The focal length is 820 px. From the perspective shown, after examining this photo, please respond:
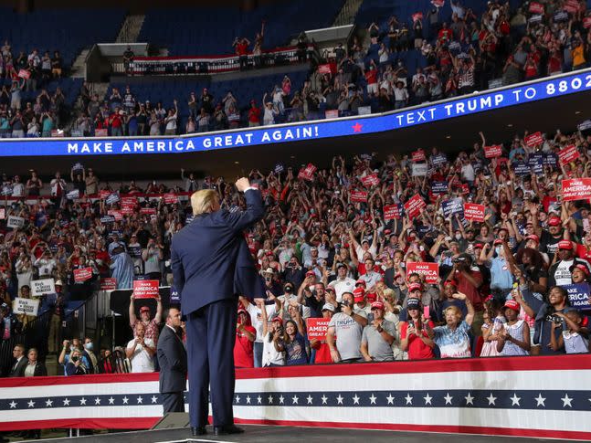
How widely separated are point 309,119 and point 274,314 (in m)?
13.5

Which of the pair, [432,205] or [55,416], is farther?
[432,205]

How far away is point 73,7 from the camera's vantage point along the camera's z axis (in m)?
37.9

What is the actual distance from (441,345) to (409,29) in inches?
713

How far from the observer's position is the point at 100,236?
22249 millimetres

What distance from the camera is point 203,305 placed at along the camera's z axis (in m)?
5.51

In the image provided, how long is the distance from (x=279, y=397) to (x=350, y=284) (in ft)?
17.3

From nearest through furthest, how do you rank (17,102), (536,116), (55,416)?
(55,416), (536,116), (17,102)

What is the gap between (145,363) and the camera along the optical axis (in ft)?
36.3

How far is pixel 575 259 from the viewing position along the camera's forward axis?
9.87 metres

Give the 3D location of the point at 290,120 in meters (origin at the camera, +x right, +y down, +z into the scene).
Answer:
(-0.14, -3.15, 25.33)

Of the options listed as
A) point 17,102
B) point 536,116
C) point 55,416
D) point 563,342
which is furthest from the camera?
point 17,102

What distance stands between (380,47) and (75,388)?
1780 cm

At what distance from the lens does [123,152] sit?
26.7m

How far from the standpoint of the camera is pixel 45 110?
28.3 m

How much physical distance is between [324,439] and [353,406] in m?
2.22

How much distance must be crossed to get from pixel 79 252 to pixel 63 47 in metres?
15.6

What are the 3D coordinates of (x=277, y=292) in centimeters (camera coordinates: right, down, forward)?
(-33, 129, 1473)

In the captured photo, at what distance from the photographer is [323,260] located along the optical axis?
51.8 ft

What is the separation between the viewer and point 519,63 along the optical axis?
68.3ft

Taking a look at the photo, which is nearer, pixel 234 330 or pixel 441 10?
pixel 234 330

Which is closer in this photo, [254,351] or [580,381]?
[580,381]

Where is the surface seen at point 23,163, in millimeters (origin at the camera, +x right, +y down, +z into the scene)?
(-9585, -2058, 28676)
